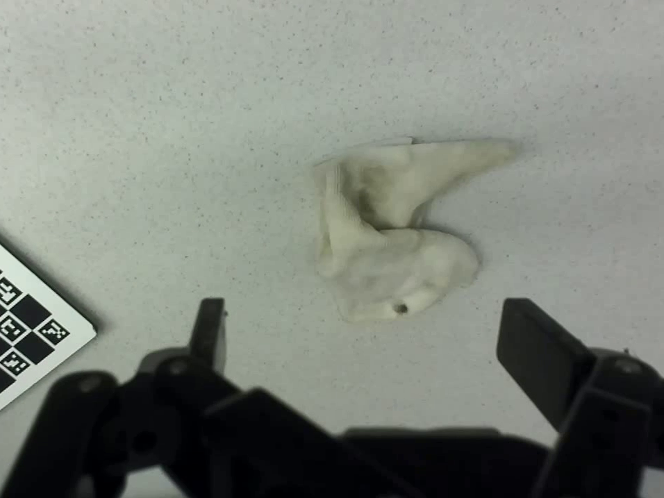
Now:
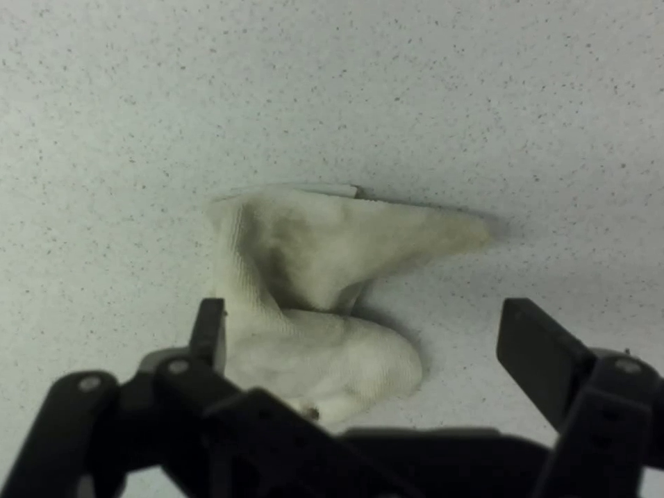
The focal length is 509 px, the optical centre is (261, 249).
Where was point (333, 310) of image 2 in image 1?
[409, 226]
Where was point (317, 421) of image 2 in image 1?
[406, 315]
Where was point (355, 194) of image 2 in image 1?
[412, 142]
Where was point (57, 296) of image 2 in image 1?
[207, 257]
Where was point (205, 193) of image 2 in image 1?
[305, 162]
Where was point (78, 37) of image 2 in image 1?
[209, 71]
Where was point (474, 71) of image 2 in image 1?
[480, 41]
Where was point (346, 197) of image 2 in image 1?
[408, 145]
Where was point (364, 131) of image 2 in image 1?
[410, 97]
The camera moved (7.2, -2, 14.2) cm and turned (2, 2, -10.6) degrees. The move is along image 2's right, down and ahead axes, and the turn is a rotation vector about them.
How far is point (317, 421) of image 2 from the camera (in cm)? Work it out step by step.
Match in image 1: (406, 315)
Lens distortion: small
With the camera's turn undone = (406, 315) rotated by (-2, -2, 10.6) degrees = (372, 356)
Disparity in y = 356 - 421 = -65 px
Pixels from centre = 356 - 249 = 107 px
Depth = (focal length * move down - pixels from centre * move ahead) / disparity = (509 * (-2) - 107 * 14.2) / (-65) = (-1018 - 1519.4) / (-65) = -2537.4 / (-65) = 39.0 cm
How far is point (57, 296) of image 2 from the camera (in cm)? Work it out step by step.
Match in image 1: (207, 257)
Lens distortion: small
With the camera's turn undone = (207, 257) rotated by (-2, -2, 10.6) degrees = (187, 263)
Disparity in x = 187 - 57 = 130 px
Pixels from centre = 187 - 261 = -74 px
Depth = (focal length * move right - pixels from centre * move ahead) / disparity = (509 * 7.2 - (-74) * 14.2) / 130 = (3664.8 - (-1050.8)) / 130 = 4715.6 / 130 = 36.3 cm
